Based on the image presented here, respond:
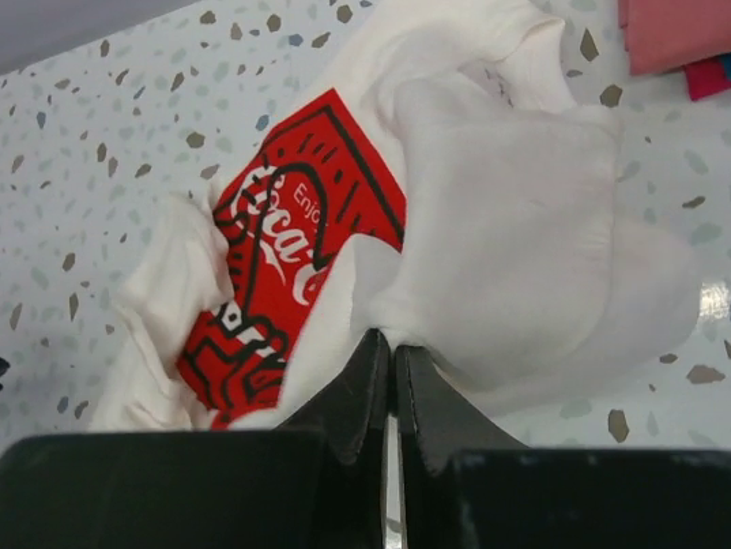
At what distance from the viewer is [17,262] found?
557mm

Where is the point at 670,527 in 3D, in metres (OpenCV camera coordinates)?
(0.017, 0.015, 0.029)

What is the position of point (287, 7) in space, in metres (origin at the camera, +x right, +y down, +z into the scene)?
(-0.071, -0.245, 0.495)

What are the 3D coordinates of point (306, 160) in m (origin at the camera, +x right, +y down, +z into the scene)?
(-0.046, -0.091, 0.432)

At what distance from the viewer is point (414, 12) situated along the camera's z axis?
1.378 ft

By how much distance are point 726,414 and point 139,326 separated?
0.423 meters

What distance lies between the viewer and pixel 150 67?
54.3 centimetres

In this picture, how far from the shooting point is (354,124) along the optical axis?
0.421 m

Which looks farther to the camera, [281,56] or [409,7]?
[281,56]

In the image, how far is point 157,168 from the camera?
513 millimetres

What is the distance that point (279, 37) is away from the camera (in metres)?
0.491

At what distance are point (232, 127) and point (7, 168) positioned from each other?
0.281 meters

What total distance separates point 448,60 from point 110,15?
0.401 meters

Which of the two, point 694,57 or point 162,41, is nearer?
point 694,57

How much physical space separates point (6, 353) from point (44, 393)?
0.221 ft

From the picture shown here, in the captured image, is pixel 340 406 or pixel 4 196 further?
pixel 4 196

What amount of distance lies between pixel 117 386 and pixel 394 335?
38.1cm

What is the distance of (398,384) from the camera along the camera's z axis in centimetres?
10.8

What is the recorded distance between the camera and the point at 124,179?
0.526 m

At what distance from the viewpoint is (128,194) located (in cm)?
52.0

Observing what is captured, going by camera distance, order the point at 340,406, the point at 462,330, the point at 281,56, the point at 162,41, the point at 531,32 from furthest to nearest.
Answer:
the point at 162,41
the point at 281,56
the point at 531,32
the point at 462,330
the point at 340,406

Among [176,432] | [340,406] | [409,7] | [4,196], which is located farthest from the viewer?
[4,196]

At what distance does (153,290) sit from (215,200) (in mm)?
94
